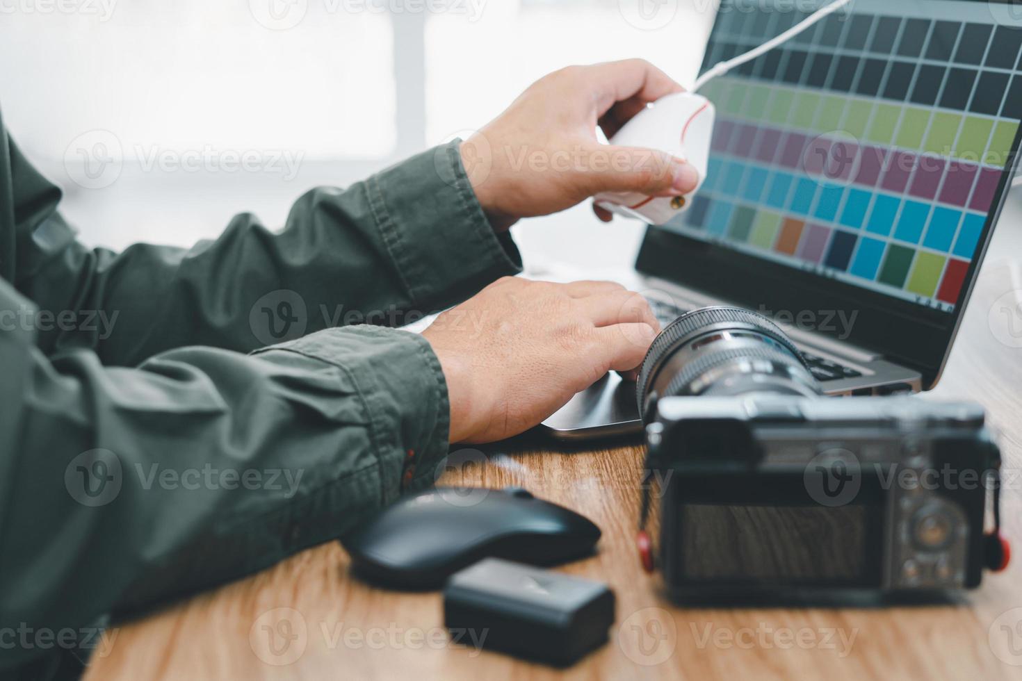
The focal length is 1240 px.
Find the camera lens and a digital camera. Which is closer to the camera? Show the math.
Camera lens: at (722, 359), depth ≈ 49.4 cm
Digital camera: at (806, 473), depth ≈ 43.1 cm
Depths: 43.1 < 49.4
Closer: digital camera
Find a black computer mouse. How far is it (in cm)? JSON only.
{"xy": [463, 534], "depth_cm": 45.9}
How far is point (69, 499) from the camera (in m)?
0.44
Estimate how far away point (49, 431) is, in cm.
44.7
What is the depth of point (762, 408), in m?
0.43
